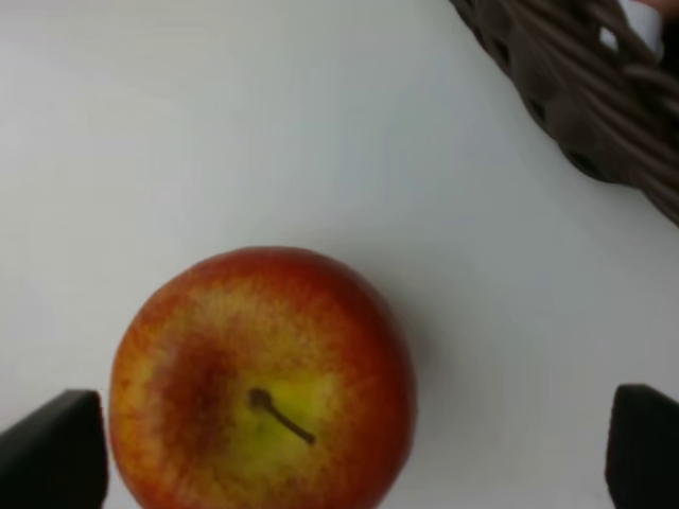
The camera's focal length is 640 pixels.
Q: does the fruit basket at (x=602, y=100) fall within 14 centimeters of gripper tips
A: yes
